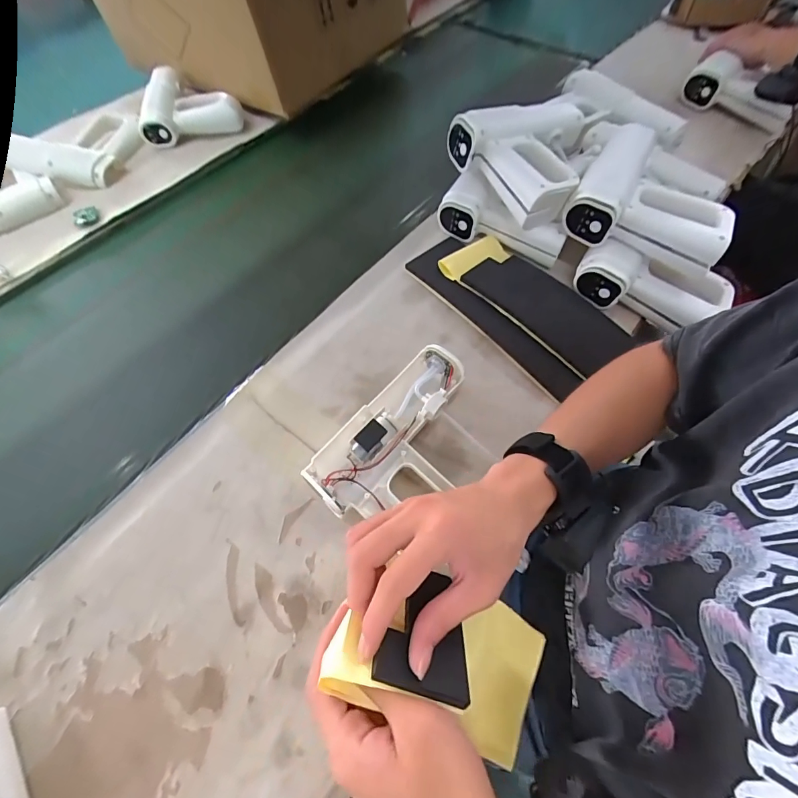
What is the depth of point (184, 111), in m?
0.75
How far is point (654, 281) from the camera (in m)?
0.49
